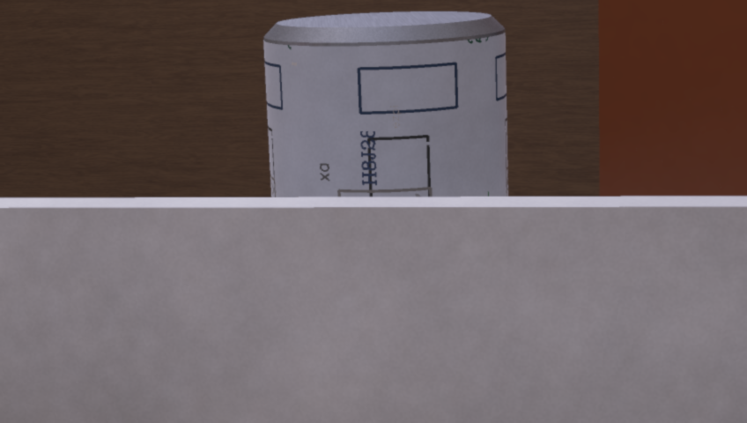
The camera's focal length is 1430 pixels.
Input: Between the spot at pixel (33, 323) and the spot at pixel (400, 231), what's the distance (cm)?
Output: about 9 cm
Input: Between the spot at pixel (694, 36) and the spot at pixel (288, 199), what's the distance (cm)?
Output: about 120 cm
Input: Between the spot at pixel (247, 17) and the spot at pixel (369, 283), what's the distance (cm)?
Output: about 308 cm
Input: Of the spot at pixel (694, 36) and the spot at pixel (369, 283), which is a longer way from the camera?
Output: the spot at pixel (694, 36)
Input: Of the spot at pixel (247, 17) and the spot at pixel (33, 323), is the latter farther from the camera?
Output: no
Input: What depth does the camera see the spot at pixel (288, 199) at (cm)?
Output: about 34 cm
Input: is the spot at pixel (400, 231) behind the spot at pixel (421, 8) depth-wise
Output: no
